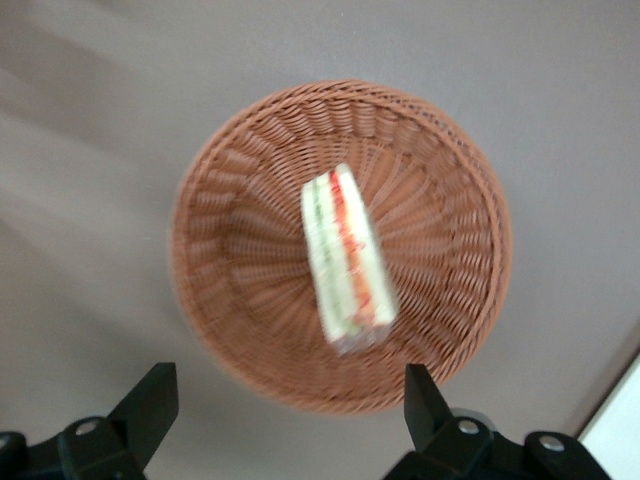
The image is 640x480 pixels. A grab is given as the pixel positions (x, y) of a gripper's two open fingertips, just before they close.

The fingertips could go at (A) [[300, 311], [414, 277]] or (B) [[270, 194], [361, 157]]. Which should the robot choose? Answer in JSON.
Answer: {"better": "A", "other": "slips"}

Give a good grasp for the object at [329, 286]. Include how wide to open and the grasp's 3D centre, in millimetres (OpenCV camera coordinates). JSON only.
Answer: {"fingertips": [[300, 305], [407, 263]], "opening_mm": 86, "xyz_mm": [22, 30, 288]}

